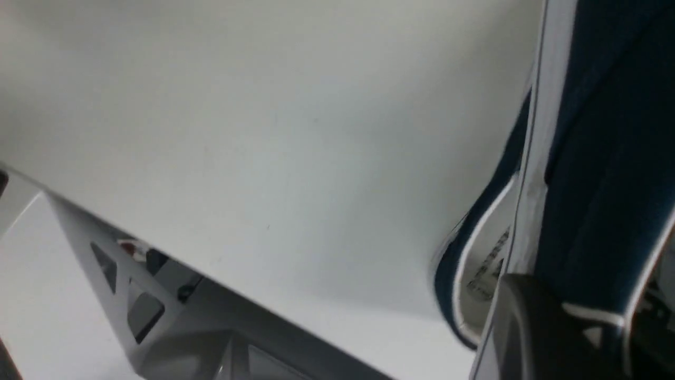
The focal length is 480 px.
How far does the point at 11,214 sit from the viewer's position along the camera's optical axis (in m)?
0.369

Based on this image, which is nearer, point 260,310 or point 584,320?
point 584,320

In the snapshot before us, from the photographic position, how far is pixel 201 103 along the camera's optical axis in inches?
14.09

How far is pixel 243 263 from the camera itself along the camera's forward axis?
36.2 centimetres

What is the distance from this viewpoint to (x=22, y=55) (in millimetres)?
373

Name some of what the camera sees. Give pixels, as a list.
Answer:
- held shoe [606, 158]

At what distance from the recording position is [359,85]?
343 mm

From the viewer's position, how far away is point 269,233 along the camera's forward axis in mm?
358

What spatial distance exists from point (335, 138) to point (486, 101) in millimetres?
109

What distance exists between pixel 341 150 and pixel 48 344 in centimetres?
29.3

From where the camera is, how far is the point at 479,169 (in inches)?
13.27

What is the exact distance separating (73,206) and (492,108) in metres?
0.337

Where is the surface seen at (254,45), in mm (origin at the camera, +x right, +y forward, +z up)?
(-68, 351, 112)

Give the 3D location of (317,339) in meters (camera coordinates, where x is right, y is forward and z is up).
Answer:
(-0.024, 0.371, -0.109)

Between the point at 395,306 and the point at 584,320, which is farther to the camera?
the point at 395,306

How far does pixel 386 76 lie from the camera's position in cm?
34.1

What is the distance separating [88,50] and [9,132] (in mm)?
92
